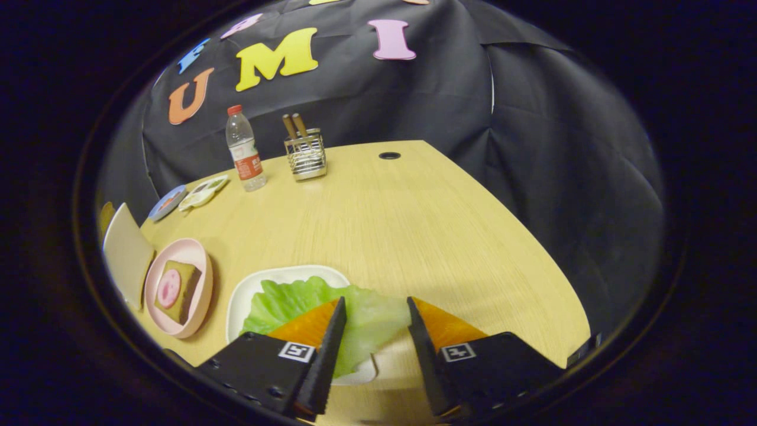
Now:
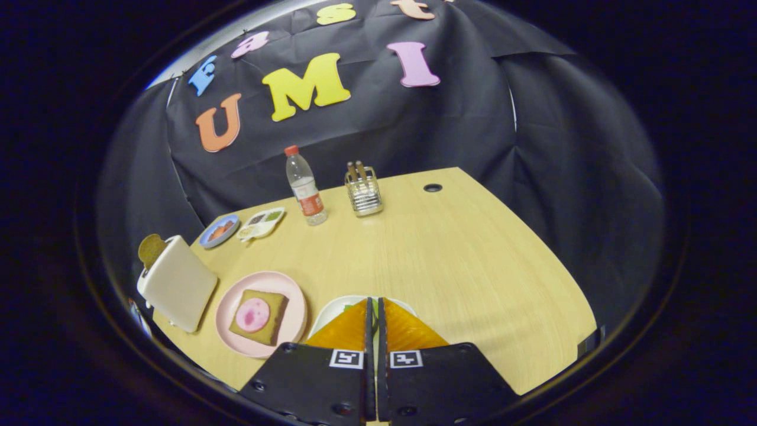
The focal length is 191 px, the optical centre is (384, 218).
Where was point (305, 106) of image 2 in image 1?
[270, 76]
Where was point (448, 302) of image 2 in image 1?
[388, 289]
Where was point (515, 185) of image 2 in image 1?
[486, 167]
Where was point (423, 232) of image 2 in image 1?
[367, 198]
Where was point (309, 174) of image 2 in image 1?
[249, 134]
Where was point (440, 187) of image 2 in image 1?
[398, 155]
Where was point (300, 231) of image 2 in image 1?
[235, 197]
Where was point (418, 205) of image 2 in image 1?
[368, 171]
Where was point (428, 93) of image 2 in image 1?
[401, 68]
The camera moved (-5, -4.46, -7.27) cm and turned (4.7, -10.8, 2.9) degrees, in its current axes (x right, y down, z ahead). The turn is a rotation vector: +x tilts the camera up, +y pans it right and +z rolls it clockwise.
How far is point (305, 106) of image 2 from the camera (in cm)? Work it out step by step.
Same point in image 1: (270, 76)
Lens distortion: too large to triangulate
Depth by eye ≈ 60.4 cm
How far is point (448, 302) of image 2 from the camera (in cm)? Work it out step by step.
Same point in image 1: (388, 289)
Lens distortion: too large to triangulate
Depth by eye ≈ 23.0 cm
